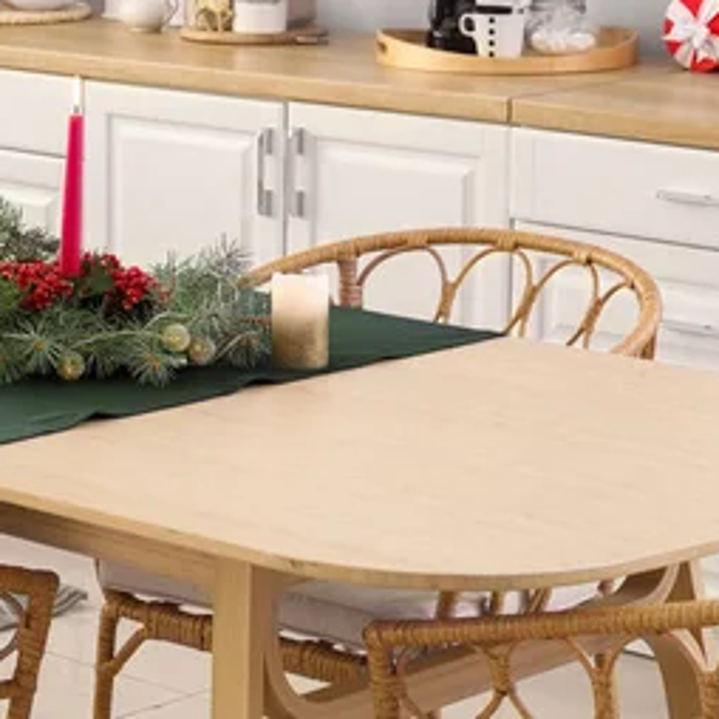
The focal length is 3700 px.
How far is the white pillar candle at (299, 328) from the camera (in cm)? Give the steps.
Endpoints: (299, 273), (299, 371)
True span ≈ 9.9 cm
Span in pixels = 371 - 273 = 98 px
Depth = focal length · true span / span in pixels = 3700 · 9.9 / 98 = 373.8 cm
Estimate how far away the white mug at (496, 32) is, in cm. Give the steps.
Endpoints: (458, 27), (526, 27)
True span ≈ 10.8 cm
Span in pixels = 526 - 458 = 68 px
Depth = focal length · true span / span in pixels = 3700 · 10.8 / 68 = 587.6 cm
